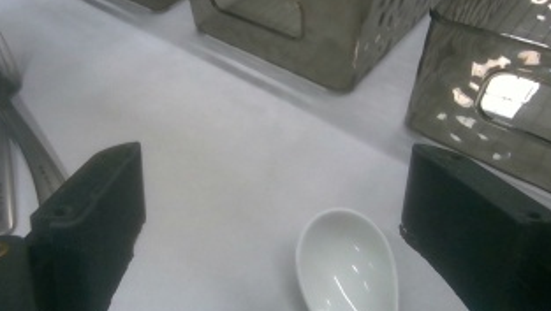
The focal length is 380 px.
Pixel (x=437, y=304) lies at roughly 0.176 meters from the camera.
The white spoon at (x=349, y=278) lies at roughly 0.176 meters from the camera.
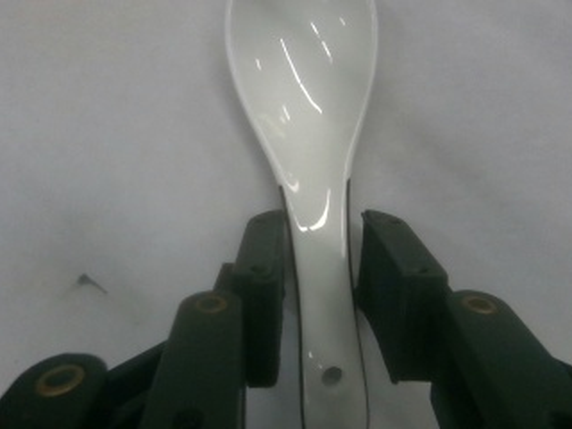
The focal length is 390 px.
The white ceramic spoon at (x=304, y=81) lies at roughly 0.096 meters from the camera.
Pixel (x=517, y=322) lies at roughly 0.062 meters from the camera.
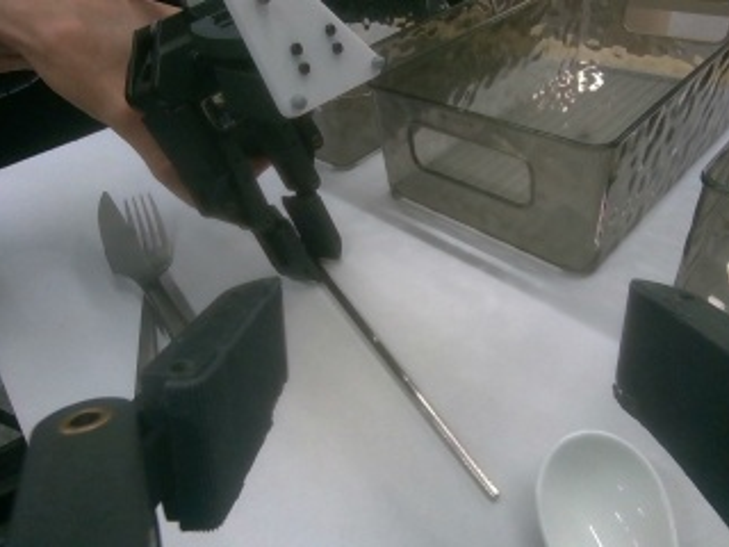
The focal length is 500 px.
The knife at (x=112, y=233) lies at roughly 0.335 meters from the camera.
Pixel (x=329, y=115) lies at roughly 0.346 meters from the camera.
